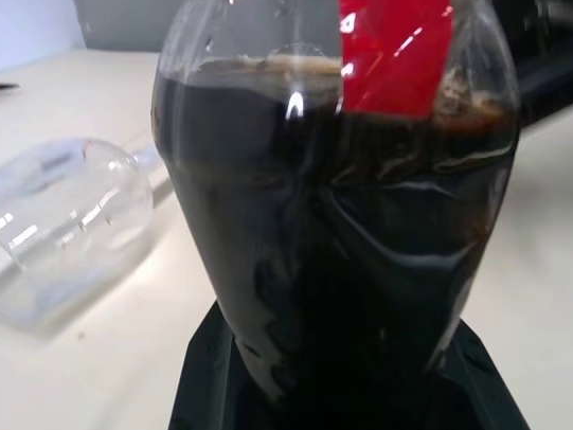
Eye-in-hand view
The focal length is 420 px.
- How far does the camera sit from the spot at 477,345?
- around 7.0 centimeters
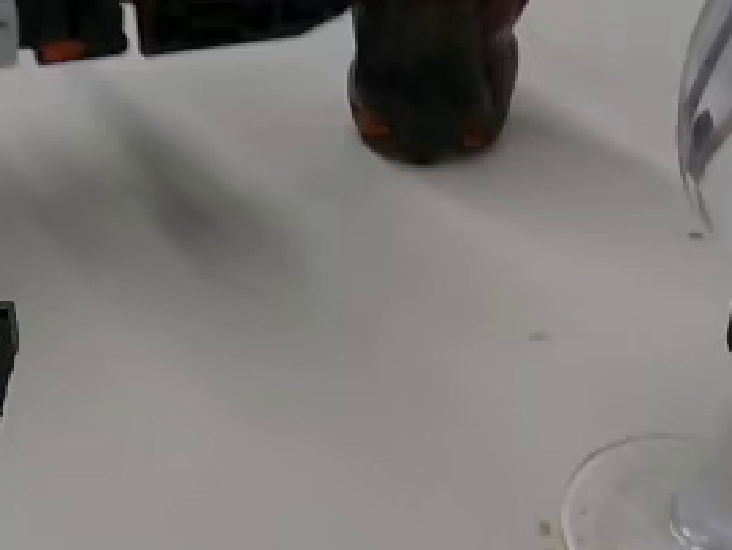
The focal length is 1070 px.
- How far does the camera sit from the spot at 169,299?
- around 31.9 centimeters
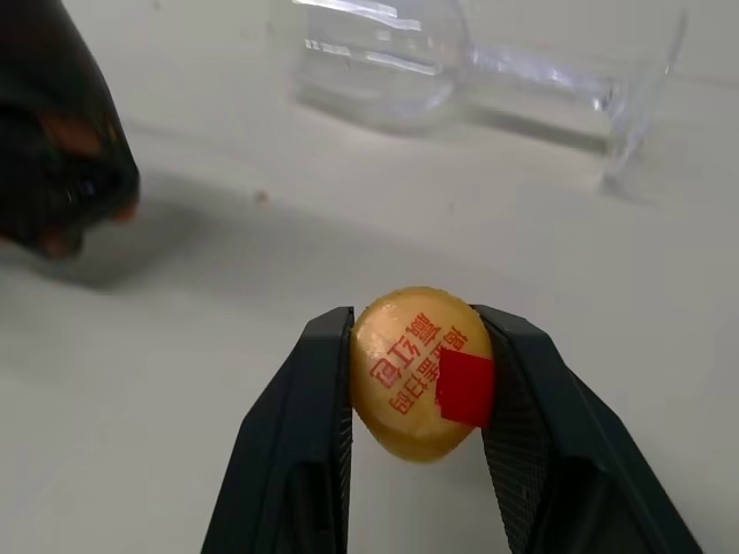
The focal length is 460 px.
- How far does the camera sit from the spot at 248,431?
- around 6.5 centimeters
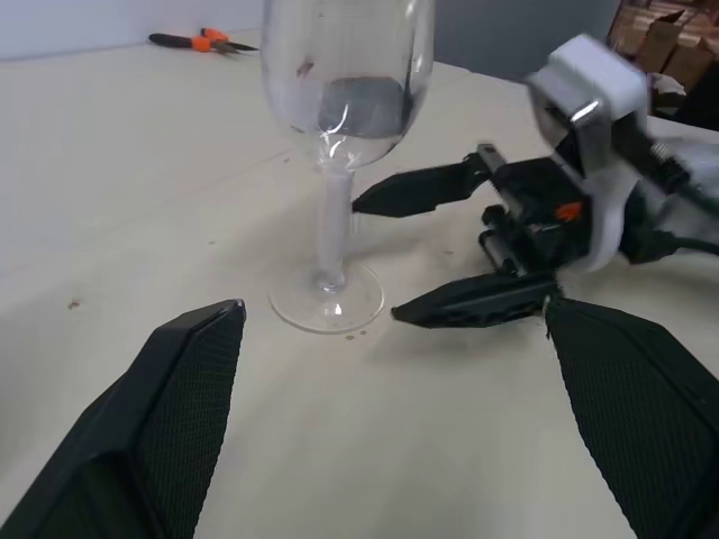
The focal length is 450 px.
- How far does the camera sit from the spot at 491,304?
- around 20.3 centimeters
